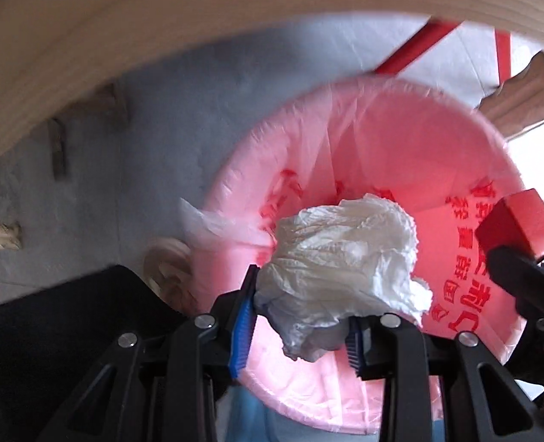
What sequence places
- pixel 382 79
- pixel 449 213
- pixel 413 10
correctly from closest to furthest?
1. pixel 413 10
2. pixel 382 79
3. pixel 449 213

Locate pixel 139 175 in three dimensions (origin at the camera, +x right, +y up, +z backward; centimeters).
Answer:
(-26.1, 8.4, -46.6)

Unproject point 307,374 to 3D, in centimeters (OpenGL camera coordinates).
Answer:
(2.5, -12.5, -18.8)

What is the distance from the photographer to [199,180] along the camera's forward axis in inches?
17.71

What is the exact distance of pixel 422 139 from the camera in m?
0.19

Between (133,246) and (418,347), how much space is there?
1.672ft

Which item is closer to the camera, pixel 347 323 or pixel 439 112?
pixel 347 323

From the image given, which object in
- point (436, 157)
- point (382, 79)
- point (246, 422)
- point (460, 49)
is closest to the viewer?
point (382, 79)

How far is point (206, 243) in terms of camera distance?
0.15 meters

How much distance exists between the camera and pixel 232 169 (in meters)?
0.15

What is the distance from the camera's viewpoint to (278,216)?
0.883ft

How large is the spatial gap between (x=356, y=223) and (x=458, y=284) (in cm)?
20.7

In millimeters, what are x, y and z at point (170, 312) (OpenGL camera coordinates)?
(-114, -101, -266)

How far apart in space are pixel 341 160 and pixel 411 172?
0.08 meters

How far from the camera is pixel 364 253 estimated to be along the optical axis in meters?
0.09

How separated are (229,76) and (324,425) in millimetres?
535

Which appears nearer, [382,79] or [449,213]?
[382,79]

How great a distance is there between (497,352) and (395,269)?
16.2cm

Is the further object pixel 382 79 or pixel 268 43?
pixel 268 43

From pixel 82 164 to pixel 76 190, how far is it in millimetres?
61

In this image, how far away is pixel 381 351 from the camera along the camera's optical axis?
6.7 cm

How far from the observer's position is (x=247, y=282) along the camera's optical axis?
104mm

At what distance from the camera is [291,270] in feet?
0.29
